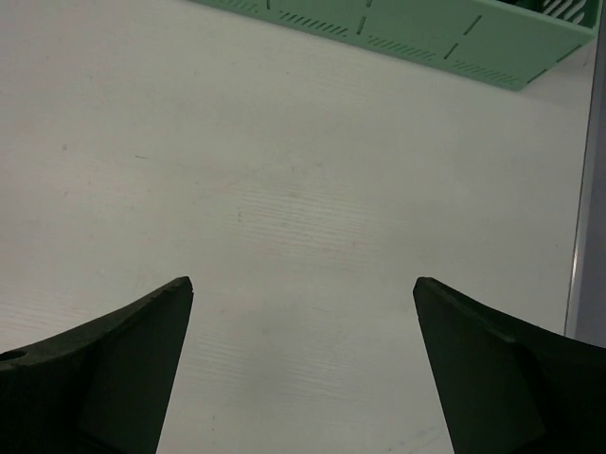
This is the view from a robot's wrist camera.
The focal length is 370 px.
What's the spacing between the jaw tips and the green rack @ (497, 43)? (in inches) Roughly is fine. 11 inches.
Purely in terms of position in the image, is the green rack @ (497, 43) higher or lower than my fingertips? Higher.
